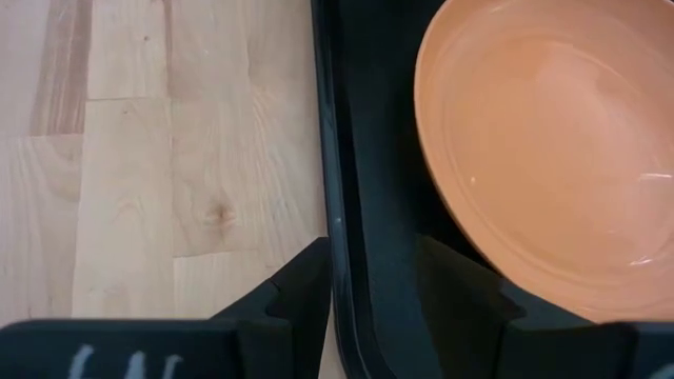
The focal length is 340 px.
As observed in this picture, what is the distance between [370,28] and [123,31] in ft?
0.522

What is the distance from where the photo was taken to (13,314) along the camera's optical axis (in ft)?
0.526

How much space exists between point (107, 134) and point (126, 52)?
0.183 ft

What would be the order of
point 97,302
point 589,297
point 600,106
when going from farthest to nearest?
point 600,106, point 589,297, point 97,302

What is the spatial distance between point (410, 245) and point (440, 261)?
113 millimetres

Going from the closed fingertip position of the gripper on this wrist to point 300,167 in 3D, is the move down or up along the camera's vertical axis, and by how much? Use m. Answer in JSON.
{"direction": "up", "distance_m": 0.033}

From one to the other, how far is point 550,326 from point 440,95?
0.187m

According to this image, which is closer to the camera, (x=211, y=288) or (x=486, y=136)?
(x=211, y=288)

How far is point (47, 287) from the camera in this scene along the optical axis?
165 millimetres

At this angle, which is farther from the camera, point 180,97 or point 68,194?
point 180,97

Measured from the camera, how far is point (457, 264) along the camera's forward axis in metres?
0.084

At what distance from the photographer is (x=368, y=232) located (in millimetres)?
195

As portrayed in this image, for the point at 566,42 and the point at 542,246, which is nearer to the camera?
the point at 542,246

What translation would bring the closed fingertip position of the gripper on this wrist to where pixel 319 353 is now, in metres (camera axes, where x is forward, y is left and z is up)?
(-0.026, 0.016, -0.021)

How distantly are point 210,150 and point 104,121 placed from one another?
6.1cm

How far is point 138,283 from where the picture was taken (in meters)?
0.171

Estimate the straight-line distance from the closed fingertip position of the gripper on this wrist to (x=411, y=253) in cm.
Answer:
9.3

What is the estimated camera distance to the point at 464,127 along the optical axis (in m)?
0.220

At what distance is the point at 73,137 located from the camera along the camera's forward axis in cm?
18.8

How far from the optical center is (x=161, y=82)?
0.673 ft

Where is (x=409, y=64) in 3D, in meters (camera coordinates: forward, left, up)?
(0.234, -0.047, 0.087)

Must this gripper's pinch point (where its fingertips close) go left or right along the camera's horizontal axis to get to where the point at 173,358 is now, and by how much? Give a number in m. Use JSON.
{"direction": "left", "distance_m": 0.028}

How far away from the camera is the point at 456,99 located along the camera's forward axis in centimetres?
22.4

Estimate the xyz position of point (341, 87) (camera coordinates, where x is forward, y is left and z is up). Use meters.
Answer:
(0.221, -0.001, 0.067)

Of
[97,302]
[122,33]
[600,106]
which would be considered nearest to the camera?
[97,302]

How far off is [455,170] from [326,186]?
7.7 centimetres

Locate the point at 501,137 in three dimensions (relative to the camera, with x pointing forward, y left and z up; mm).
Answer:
(224, -106, 36)
